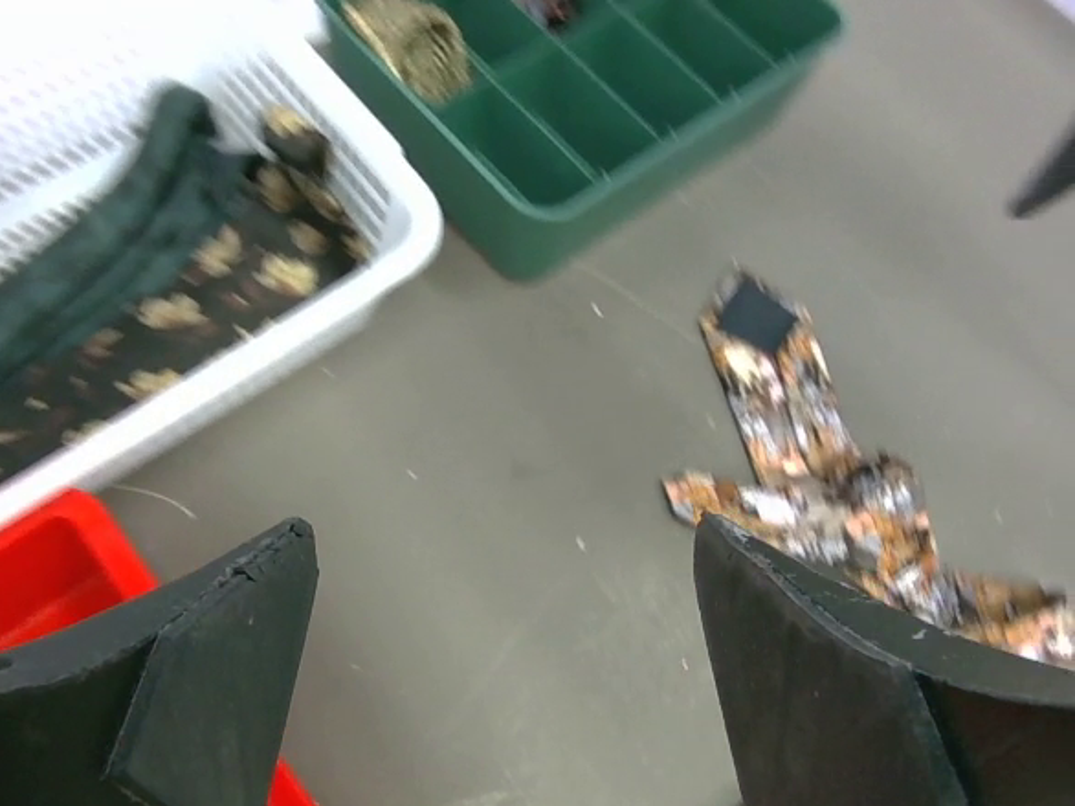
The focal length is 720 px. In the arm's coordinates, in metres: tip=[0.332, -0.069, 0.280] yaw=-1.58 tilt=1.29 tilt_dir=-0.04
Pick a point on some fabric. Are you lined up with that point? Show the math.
Fabric: pixel (290, 239)
Going straight down, the gripper lands at: (460, 671)
Error right in the picture ≈ -0.110 m
Error up in the picture ≈ 0.242 m
Picture right, in the arm's axes = (cos(yaw), sin(yaw)) = (cos(-1.58), sin(-1.58)) = (-0.009, -1.000)
Picture up, in the arm's axes = (-sin(yaw), cos(yaw)) = (1.000, -0.009)
Move = error right × picture right + error up × picture up = -0.110 × (-0.009, -1.000) + 0.242 × (1.000, -0.009) = (0.243, 0.108) m
Target = tip + move = (0.332, -0.069) + (0.243, 0.108) = (0.575, 0.039) m
Distance to move = √(0.243² + 0.108²) = 0.266 m
Lined up (within 0.02 m)? 0.266 ≥ 0.02, so no
